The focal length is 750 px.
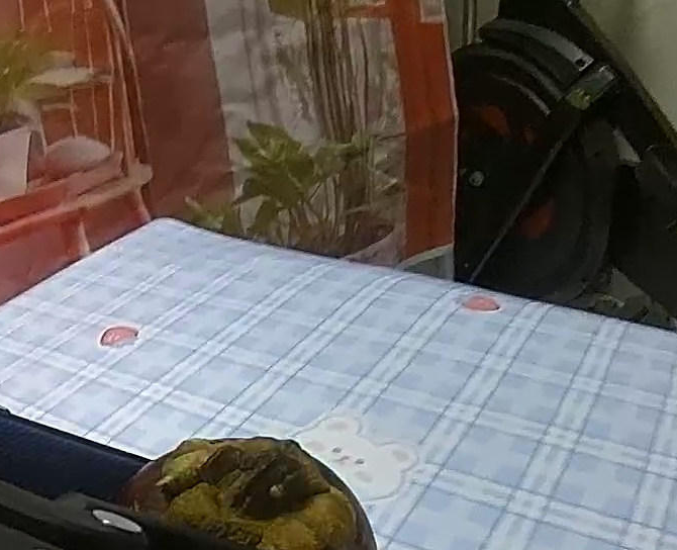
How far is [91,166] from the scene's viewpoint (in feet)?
3.031

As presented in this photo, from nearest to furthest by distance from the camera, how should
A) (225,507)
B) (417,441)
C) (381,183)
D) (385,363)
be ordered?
(225,507), (417,441), (385,363), (381,183)

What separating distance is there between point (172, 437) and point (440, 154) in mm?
926

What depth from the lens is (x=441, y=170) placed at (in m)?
1.217

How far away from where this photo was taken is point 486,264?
138.8cm

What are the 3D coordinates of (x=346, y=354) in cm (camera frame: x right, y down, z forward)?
(0.4, 4.4, 41.6)

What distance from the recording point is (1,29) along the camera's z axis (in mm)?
801

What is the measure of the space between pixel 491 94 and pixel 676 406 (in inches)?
37.44

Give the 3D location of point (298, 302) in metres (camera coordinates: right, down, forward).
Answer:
(-0.025, 0.017, 0.478)

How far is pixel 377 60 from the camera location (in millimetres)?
1098

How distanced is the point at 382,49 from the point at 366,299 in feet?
2.347

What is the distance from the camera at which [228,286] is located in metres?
0.512

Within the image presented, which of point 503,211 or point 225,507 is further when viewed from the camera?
point 503,211

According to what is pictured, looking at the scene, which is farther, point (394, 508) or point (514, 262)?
point (514, 262)

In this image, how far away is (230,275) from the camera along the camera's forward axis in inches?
20.74

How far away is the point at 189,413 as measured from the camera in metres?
0.374

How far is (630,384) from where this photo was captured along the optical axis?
1.221 ft

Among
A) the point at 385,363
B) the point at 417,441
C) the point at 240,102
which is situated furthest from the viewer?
the point at 240,102

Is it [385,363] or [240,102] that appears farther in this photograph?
[240,102]

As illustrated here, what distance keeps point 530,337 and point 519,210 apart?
869 mm

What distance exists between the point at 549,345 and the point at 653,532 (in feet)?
0.500

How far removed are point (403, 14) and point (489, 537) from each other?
957 mm

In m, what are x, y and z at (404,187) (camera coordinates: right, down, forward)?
(0.105, -0.139, 1.188)
